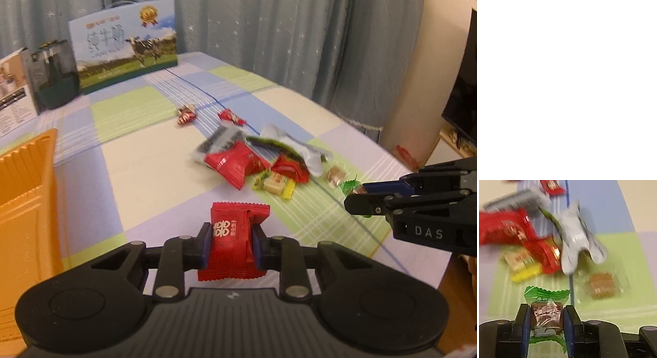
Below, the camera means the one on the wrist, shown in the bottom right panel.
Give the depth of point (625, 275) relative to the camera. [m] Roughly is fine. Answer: 0.24 meters
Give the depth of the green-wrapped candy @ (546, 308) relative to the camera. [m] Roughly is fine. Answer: 0.14 meters
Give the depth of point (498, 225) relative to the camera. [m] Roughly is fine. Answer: 0.25 meters
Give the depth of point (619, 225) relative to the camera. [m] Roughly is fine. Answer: 0.29 meters
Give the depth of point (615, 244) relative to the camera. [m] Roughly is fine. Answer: 0.27 meters
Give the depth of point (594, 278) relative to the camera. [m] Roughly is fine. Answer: 0.23 meters
